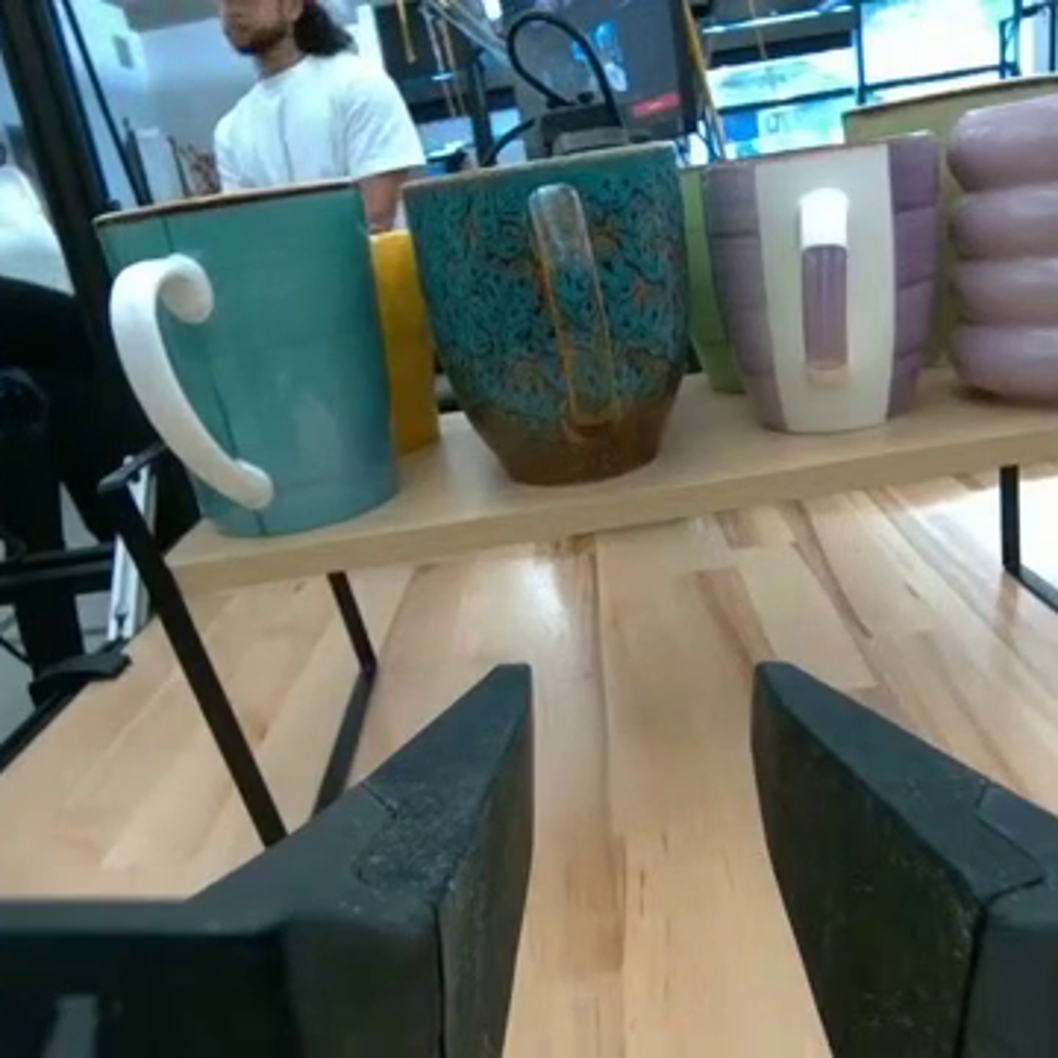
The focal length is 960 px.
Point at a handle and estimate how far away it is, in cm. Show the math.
Location: (559, 233)
Opposite edges: (553, 187), (596, 433)
Span in pixels = √((596 - 553)² + (433 - 187)²) = 250 px
Physical span ≈ 8.3 cm
Depth = focal length · physical span / span in pixels = 960 · 8.3 / 250 = 31.9 cm
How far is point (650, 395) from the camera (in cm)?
34.8
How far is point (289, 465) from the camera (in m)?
0.34
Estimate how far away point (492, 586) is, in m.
0.67
